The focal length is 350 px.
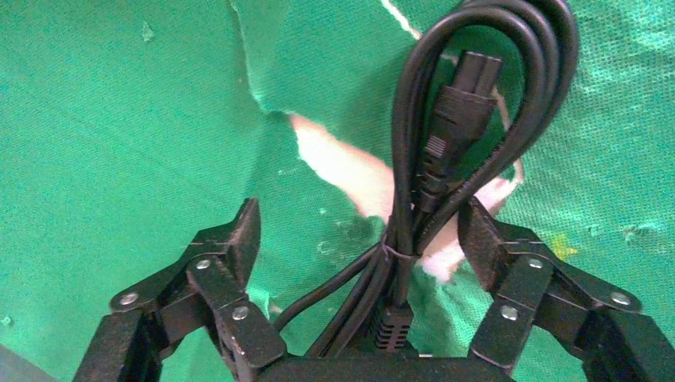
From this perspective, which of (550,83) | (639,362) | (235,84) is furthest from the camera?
(235,84)

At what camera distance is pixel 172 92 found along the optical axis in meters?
0.181

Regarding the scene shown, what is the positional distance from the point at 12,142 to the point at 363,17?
24.3cm

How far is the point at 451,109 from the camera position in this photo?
0.126 metres

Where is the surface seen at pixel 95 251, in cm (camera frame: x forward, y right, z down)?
(25.4, -18.0, 4.2)

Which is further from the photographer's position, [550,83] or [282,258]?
[282,258]

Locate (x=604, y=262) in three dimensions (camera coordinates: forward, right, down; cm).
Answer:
(15.7, 12.2, 3.1)

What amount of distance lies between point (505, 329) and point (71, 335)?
37.6cm

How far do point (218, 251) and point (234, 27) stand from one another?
10.4cm

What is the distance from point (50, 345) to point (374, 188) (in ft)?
1.189

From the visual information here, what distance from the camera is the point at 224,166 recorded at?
0.632 ft

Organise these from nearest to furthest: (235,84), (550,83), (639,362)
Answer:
(639,362), (550,83), (235,84)

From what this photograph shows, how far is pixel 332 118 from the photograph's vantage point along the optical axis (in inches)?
6.48

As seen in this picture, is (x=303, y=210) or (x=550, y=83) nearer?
(x=550, y=83)

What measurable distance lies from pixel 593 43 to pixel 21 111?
0.303 m

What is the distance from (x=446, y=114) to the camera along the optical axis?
0.127 m

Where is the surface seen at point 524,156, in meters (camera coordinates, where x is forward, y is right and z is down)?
(0.148, 0.080, -0.017)

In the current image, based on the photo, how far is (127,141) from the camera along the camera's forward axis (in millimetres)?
202

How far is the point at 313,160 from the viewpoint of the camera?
177 mm

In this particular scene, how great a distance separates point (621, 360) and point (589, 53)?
0.105 m

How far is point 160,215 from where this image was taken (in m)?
0.221

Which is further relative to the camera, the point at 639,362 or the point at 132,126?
the point at 132,126

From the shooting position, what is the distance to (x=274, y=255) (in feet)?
0.692
